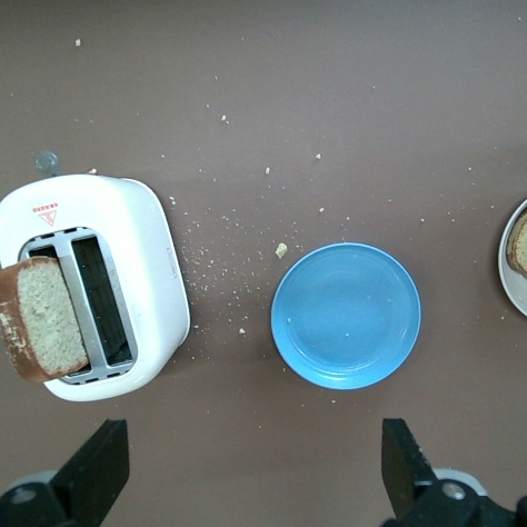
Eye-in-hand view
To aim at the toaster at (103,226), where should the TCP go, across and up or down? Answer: I'd say 15.8 centimetres left and 7.7 centimetres up.
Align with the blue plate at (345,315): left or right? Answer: I'm going with right.
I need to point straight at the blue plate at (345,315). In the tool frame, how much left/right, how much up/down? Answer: Go 9.3 centimetres right and 4.2 centimetres down.
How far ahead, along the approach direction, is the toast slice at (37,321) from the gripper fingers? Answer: About 18.6 centimetres.
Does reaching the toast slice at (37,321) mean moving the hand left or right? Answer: Easy: left.
